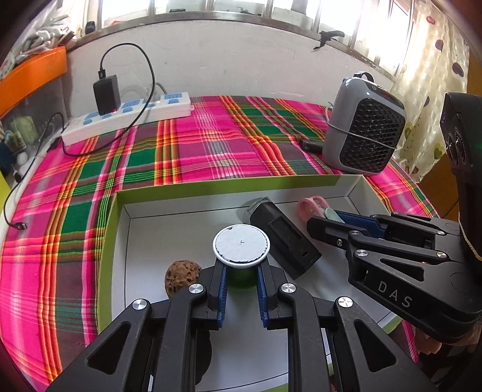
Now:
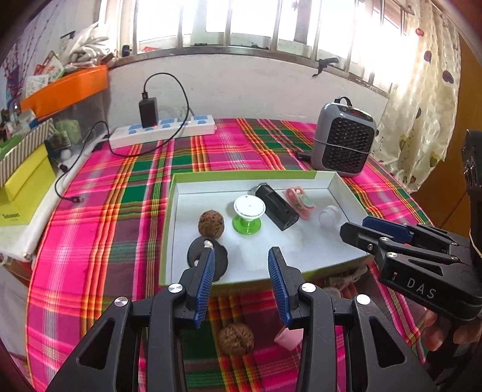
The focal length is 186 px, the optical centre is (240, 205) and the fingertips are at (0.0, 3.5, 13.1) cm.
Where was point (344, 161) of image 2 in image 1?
[368, 158]
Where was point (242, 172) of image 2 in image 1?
[228, 180]
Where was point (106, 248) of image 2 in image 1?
[51, 306]
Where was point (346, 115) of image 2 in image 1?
[376, 96]
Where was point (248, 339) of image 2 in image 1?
out of view
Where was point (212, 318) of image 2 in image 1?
out of view
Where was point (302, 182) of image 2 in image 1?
[319, 190]
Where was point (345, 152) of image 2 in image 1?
[369, 145]
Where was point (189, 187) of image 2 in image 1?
[144, 208]
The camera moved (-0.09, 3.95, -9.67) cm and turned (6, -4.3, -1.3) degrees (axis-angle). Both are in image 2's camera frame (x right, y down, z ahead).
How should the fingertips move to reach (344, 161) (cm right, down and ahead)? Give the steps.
In image 1: (368, 158)
Lens distortion: too large to triangulate
Depth by eye ≈ 28.9 cm
Right of the camera ≈ 18.6 cm
Down from the camera ≈ -7.8 cm
From the fingertips = (right, down, depth) − fingertips = (18.6, -7.8, 28.9) − (0.0, 3.5, 13.1) = (18.6, -11.3, 15.8) cm
Would the fingertips close on that exact spot? no
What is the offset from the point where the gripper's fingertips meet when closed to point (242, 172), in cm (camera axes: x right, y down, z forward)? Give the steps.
In image 1: (228, 180)
Lens distortion: small
With the camera's turn undone = (228, 180) rotated by (-6, 4.3, 1.3) degrees = (242, 200)
Shift in y = 200 − 172 = 28 px
Pixels from centre = 200 − 205 = -5 px
Depth = (focal length × move down − pixels from centre × move ahead) / shift = (186 × 3.95 − (-5) × (-9.67)) / 28 = (734.7 − 48.35) / 28 = 686.35 / 28 = 24.5 cm
Right of the camera = (x − centre x) × depth / focal length = (242 − 240) × 24.5 / 186 = 0.3 cm
Down from the camera = (y − centre y) × depth / focal length = (172 − 205) × 24.5 / 186 = -4.3 cm
From the fingertips = (right, down, depth) − fingertips = (0.3, -4.3, 24.5) − (0.0, 3.5, 13.1) = (0.3, -7.8, 11.4) cm
Would the fingertips close on that exact spot? no
